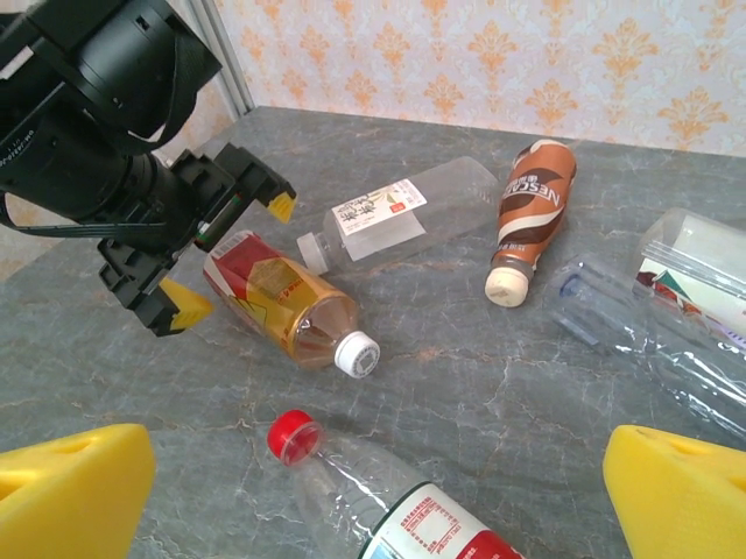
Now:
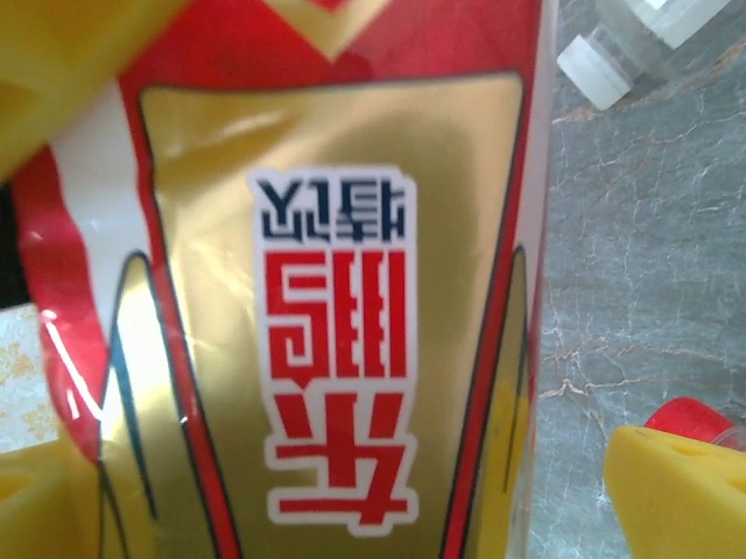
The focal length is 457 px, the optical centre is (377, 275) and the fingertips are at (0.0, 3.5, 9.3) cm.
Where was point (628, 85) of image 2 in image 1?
[328, 268]
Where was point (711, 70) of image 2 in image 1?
[365, 274]
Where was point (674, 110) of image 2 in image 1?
[346, 286]
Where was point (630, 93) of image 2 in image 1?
[329, 272]
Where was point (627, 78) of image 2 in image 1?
[328, 265]
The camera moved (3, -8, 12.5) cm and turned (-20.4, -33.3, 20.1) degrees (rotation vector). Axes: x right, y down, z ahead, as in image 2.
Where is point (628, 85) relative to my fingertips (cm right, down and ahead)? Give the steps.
Match in image 1: (328, 268)
Lens distortion: too large to triangulate
Depth ≈ 23.9 cm
Right of the camera ≈ 13.3 cm
Down from the camera ≈ -10.1 cm
From the fingertips = (right, down, depth) - fingertips = (13.3, -10.1, 23.9) - (0.0, 3.5, 9.3) = (13.3, -13.6, 14.6) cm
Between the fingers? no
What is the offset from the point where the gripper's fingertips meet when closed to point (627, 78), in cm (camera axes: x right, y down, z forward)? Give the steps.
Match in image 1: (328, 265)
Lens distortion: too large to triangulate
Depth ≈ 23.6 cm
Right of the camera ≈ 13.1 cm
Down from the camera ≈ -10.3 cm
From the fingertips = (right, down, depth) - fingertips = (13.1, -10.3, 23.6) - (0.0, 3.5, 9.3) = (13.1, -13.8, 14.3) cm
Between the fingers? no
